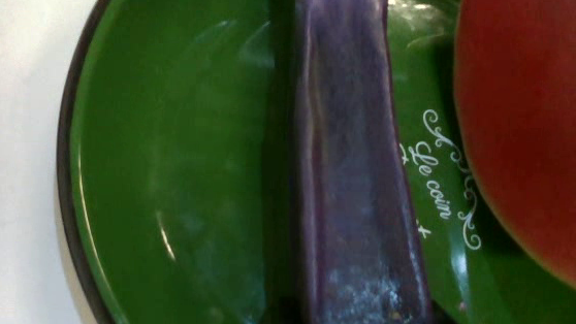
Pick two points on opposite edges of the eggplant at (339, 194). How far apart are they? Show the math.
Physical size ≈ 3.0 cm
Edges: (299, 200), (407, 186)
Size in pixels = √((407 − 299)² + (200 − 186)²) = 109 px
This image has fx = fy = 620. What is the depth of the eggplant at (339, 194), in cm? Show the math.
Distance from the camera = focal length × physical size ÷ size in pixels = 620 × 3.0 ÷ 109 = 17.1 cm
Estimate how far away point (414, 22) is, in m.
0.246
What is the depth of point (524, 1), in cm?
18.4
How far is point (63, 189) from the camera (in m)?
0.195
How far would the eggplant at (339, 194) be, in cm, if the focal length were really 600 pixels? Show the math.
Distance from the camera = focal length × physical size ÷ size in pixels = 600 × 3.0 ÷ 109 = 16.5 cm
